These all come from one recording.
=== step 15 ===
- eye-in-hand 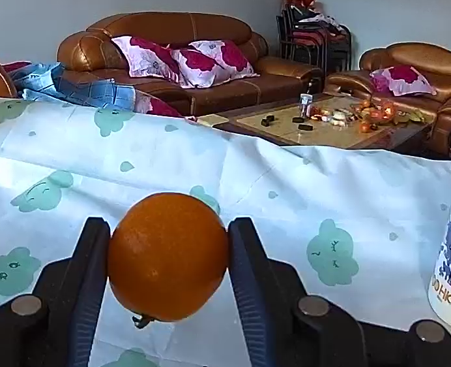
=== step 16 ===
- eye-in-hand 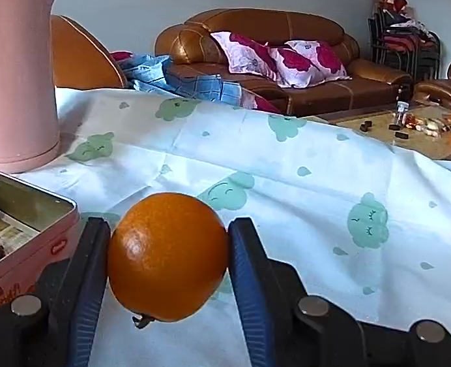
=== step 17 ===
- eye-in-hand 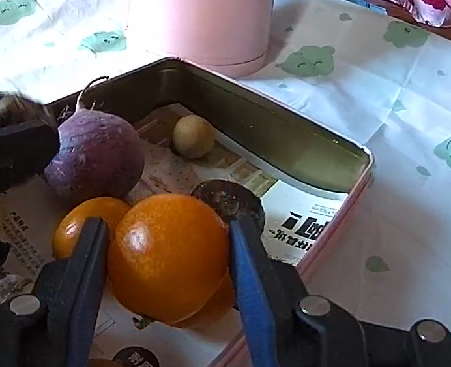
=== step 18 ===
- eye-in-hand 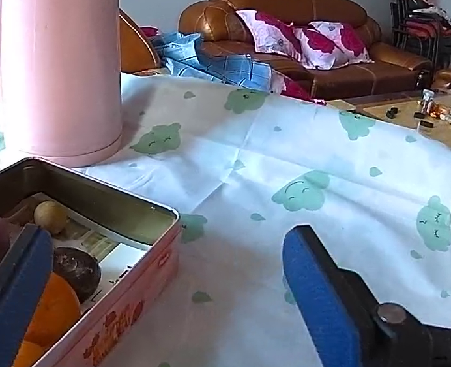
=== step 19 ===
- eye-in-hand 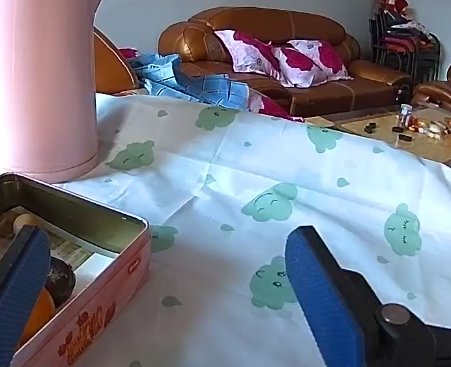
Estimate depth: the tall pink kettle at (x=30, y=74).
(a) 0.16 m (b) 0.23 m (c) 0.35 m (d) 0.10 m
(c) 0.35 m
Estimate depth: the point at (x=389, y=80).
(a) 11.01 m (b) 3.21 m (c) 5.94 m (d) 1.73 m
(b) 3.21 m
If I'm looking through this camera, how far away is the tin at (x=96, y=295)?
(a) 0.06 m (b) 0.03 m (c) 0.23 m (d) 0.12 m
(c) 0.23 m
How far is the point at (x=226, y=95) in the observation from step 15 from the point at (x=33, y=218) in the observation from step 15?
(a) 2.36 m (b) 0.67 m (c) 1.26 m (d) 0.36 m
(a) 2.36 m
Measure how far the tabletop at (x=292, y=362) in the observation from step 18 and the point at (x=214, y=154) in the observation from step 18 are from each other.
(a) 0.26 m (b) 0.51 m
(a) 0.26 m
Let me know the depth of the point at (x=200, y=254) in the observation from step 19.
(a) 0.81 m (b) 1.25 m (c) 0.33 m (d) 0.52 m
(c) 0.33 m
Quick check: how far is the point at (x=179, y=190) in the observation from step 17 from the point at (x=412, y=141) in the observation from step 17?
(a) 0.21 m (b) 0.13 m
(a) 0.21 m
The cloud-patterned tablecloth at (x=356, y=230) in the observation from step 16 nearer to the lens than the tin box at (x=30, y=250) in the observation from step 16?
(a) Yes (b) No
(b) No
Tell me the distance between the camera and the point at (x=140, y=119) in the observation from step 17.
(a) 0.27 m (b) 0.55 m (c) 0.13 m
(a) 0.27 m
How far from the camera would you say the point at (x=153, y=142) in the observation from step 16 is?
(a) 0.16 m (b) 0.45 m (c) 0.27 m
(b) 0.45 m
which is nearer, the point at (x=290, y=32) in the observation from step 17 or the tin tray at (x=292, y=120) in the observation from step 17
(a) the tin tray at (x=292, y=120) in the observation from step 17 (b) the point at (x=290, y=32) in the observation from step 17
(a) the tin tray at (x=292, y=120) in the observation from step 17
